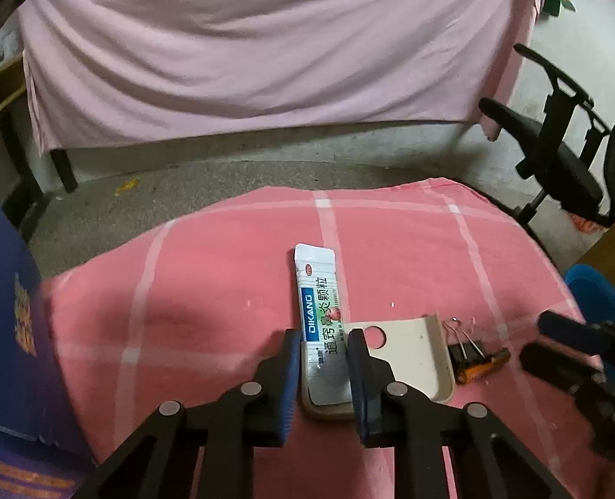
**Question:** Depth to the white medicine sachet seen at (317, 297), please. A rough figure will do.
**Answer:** Estimated at 0.12m.

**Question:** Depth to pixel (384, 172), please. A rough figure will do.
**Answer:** Estimated at 1.05m.

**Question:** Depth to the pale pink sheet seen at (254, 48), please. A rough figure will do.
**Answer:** Estimated at 0.60m.

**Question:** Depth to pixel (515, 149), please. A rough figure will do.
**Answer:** Estimated at 0.96m.

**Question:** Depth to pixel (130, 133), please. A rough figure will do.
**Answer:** Estimated at 0.66m.

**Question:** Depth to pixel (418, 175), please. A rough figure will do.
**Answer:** Estimated at 1.06m.

